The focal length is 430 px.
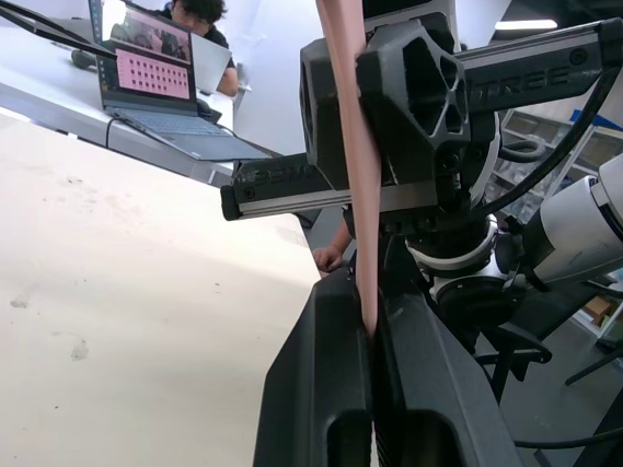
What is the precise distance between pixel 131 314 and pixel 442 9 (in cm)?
27.2

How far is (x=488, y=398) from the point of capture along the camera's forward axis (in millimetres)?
61

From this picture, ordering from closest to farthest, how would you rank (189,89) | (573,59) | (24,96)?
(573,59), (24,96), (189,89)

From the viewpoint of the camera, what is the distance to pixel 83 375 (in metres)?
0.241

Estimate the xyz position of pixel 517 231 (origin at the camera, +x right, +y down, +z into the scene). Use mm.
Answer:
(155, -1, 320)

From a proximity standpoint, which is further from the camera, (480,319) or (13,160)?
(13,160)

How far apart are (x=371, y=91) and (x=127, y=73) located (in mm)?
1000

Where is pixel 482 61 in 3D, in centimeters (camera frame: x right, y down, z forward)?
(4.5, -4.6, 11.4)

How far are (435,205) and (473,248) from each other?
0.173m

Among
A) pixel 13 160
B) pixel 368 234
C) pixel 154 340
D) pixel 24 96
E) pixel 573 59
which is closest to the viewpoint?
pixel 368 234

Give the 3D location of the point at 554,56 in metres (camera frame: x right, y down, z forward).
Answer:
(0.060, -0.044, 0.104)

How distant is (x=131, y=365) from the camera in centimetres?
26.1

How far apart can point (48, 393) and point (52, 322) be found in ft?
0.192

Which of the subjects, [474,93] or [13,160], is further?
[13,160]

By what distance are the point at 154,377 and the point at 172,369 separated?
0.014 meters

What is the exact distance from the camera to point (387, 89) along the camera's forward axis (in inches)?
2.58

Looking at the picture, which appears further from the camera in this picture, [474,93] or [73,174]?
[73,174]

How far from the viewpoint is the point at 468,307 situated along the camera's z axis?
307 mm

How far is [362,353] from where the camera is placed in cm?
6.3

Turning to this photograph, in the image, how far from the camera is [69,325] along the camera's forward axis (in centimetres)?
27.1

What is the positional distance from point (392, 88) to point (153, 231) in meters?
0.413

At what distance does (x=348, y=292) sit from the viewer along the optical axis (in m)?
0.075

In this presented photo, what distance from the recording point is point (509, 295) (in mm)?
304
